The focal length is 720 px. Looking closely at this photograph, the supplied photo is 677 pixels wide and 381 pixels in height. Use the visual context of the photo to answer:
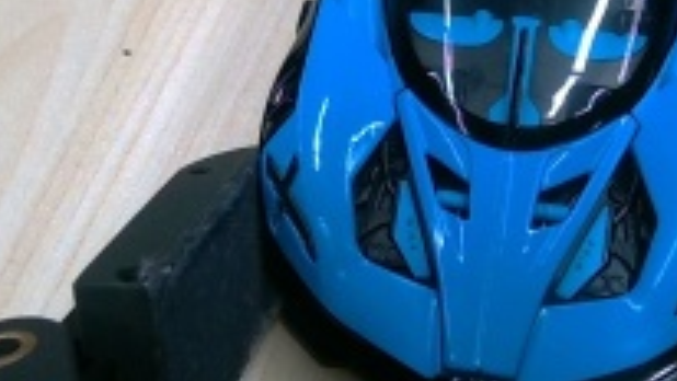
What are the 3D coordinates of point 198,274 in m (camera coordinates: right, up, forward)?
(-0.013, -0.008, 0.073)

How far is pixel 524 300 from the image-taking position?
0.255 feet

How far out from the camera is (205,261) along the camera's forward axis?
0.245 feet

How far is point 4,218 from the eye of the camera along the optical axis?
0.13 metres

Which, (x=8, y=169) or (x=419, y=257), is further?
(x=8, y=169)

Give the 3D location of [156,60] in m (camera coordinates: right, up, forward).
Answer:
(-0.033, 0.024, 0.136)

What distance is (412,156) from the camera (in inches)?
3.31

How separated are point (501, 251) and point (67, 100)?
9.0cm

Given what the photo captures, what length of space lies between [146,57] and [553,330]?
0.305 feet

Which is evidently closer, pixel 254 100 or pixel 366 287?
pixel 366 287

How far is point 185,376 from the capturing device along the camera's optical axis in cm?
7.1

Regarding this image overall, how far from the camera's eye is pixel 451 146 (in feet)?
0.27

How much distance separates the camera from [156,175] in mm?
125

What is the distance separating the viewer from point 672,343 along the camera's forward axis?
0.07 metres

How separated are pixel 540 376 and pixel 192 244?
0.04 metres

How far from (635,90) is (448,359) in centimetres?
3.9

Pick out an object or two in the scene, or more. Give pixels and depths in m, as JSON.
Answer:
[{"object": "car", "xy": [530, 83], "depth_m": 0.084}]
